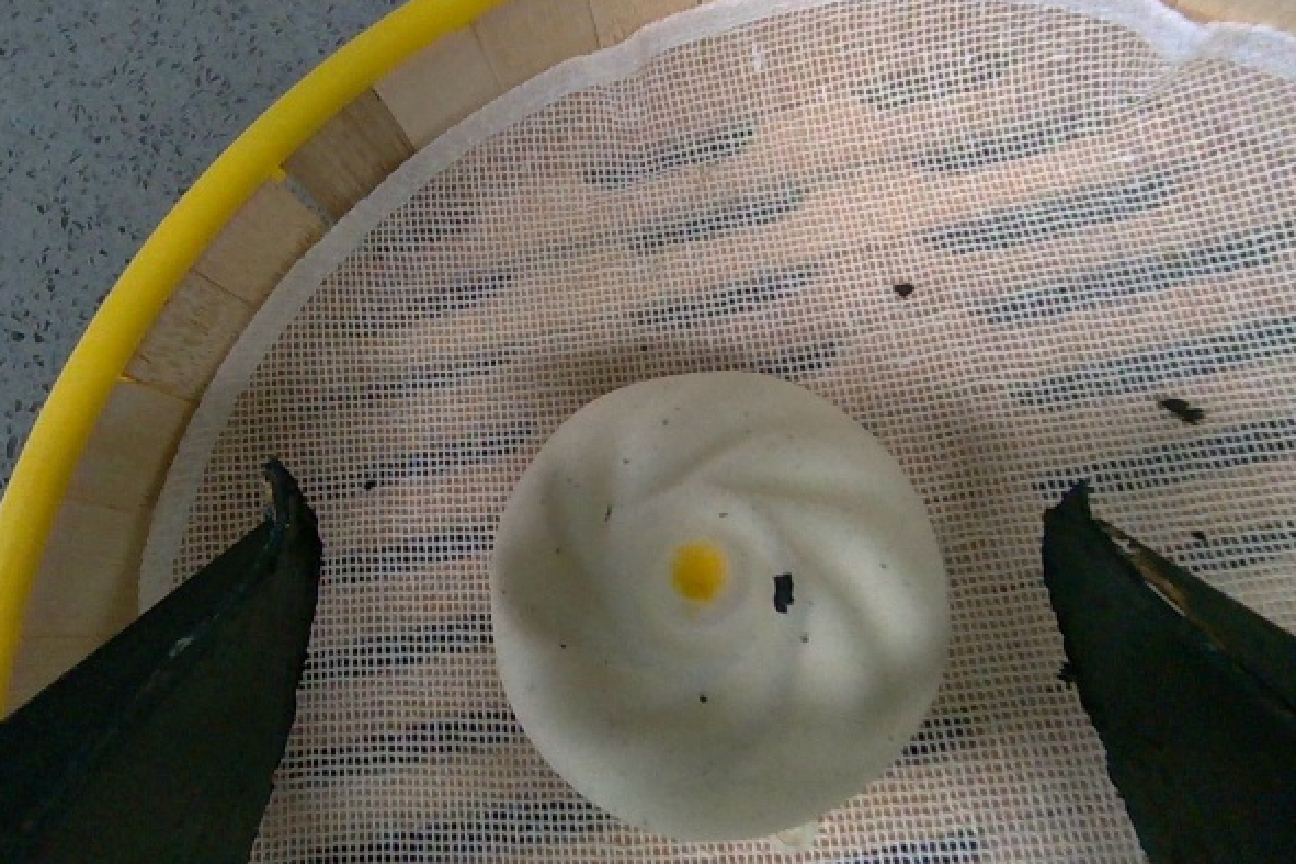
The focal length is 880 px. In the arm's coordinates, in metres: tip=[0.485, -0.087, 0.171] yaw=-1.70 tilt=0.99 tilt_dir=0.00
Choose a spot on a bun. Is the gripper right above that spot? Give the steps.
Bun: at (713, 637)
Where the gripper would land: (669, 534)
Error right in the image ≈ 0.005 m
Error up in the image ≈ -0.012 m
Image right, in the arm's axes = (cos(yaw), sin(yaw)) = (cos(-1.70), sin(-1.70)) = (-0.129, -0.992)
Image up, in the arm's axes = (-sin(yaw), cos(yaw)) = (0.992, -0.129)
Move = error right × image right + error up × image up = 0.005 × (-0.129, -0.992) + (-0.012) × (0.992, -0.129) = (-0.013, -0.003) m
Target = tip + move = (0.485, -0.087) + (-0.013, -0.003) = (0.472, -0.090) m
Distance to move = √((-0.013)² + (-0.003)²) = 0.013 m
Lined up (within 0.02 m)? 0.013 < 0.02, so yes
